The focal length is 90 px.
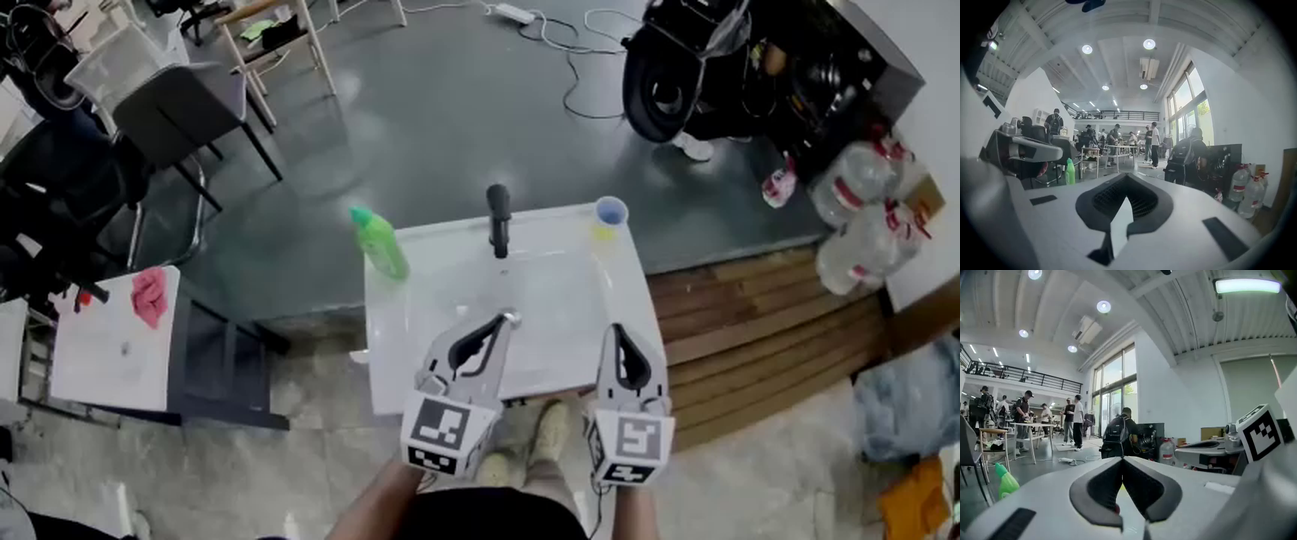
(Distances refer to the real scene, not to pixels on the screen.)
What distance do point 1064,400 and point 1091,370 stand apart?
260.0cm

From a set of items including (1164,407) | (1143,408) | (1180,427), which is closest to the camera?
(1180,427)

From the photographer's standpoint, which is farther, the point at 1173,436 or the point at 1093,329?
the point at 1093,329

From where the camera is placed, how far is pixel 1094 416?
477.8cm

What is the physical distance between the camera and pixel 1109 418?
4.294 metres

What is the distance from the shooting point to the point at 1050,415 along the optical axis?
323.2 cm

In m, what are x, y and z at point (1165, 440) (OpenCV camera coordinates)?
(0.742, 0.694, 1.683)

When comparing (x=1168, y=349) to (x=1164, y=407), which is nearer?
(x=1168, y=349)

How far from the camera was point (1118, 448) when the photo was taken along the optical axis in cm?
110.5

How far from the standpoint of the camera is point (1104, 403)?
15.342ft

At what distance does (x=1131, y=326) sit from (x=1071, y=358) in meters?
4.489

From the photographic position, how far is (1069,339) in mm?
4166

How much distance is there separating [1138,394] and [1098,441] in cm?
274.6

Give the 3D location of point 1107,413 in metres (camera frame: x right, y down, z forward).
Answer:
(-1.023, 0.421, 4.438)

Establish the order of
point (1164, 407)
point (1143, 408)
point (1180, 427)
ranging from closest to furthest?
point (1180, 427) < point (1164, 407) < point (1143, 408)

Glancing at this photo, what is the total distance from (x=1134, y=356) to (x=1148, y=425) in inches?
126.22

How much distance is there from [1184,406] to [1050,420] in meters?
4.881

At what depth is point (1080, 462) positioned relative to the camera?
159.1 centimetres

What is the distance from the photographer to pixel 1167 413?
7.724 feet

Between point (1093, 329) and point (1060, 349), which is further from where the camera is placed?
point (1060, 349)

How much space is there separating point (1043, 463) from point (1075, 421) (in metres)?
1.425

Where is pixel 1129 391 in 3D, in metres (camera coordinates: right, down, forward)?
(0.027, -0.551, 3.738)

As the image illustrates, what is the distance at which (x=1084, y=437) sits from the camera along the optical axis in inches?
180.72
